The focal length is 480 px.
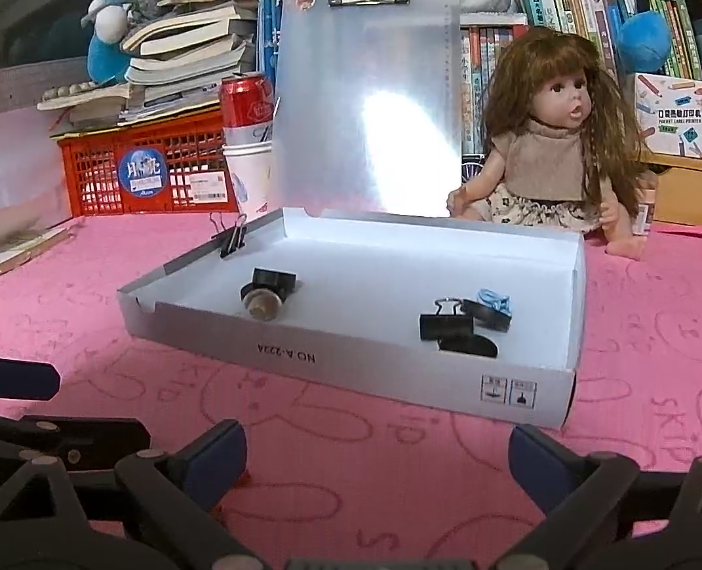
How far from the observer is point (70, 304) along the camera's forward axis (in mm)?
401

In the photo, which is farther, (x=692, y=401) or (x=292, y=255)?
(x=292, y=255)

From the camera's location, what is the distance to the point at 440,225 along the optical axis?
44.3cm

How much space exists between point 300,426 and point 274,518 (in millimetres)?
60

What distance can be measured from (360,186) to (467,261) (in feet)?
0.64

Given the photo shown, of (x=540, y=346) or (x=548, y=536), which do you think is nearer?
(x=548, y=536)

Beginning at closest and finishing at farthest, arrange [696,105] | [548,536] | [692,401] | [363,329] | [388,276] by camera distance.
[548,536] → [692,401] → [363,329] → [388,276] → [696,105]

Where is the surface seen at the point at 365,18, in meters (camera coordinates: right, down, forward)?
(0.013, -0.332, 0.544)

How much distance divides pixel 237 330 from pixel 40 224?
559mm

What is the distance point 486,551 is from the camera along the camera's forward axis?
160 millimetres

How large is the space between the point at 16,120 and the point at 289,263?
0.59 metres

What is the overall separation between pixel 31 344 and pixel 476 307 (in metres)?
0.34

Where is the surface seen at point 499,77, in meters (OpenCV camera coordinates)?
(0.149, -0.215, 0.455)

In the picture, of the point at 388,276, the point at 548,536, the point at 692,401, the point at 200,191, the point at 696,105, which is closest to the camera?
the point at 548,536

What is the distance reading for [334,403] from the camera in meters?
0.25

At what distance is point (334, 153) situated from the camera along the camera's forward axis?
56.4 centimetres

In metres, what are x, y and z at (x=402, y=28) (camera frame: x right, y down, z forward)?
(0.059, -0.314, 0.538)

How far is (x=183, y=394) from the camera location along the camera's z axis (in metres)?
0.27

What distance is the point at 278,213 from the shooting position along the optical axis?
0.51 m

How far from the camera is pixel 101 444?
0.512 ft

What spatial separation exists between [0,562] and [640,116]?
63.1 cm

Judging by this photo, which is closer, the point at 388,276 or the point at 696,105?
the point at 388,276

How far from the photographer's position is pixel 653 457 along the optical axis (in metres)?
0.19
